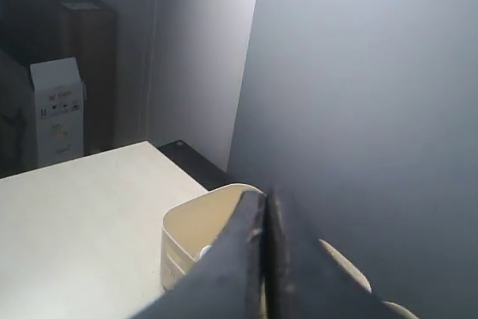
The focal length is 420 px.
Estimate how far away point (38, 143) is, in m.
1.949
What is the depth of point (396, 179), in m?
1.120
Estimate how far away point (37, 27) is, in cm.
212.3
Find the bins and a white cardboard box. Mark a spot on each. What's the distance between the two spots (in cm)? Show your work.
Bins: at (189, 219), depth ≈ 89.0 cm
White cardboard box: at (56, 112), depth ≈ 195.9 cm
Offset in the image plane ≈ 83.8 cm
Depth offset = 195.9 − 89.0 = 106.9 cm
Total distance = √(offset in the image plane² + depth offset²) = √(83.8² + 106.9²) = 135.8 cm
